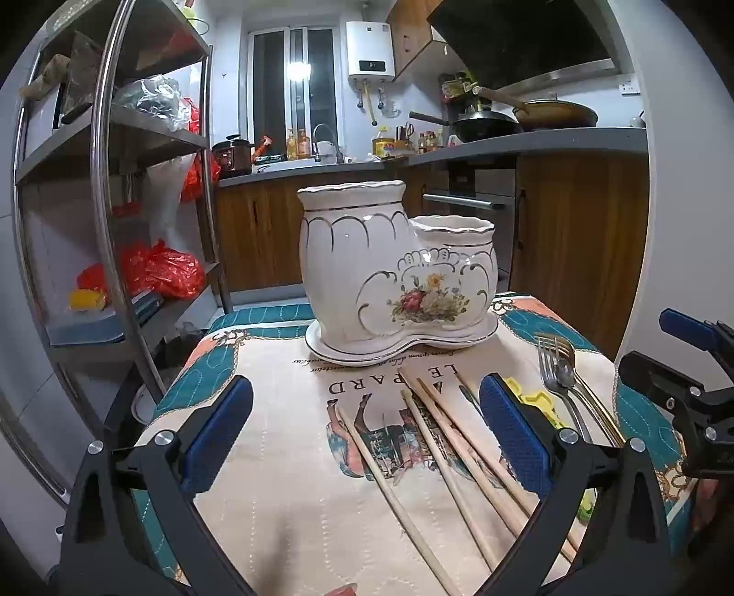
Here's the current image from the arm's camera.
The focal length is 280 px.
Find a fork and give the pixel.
(550, 373)

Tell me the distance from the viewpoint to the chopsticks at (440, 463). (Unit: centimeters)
14.3 cm

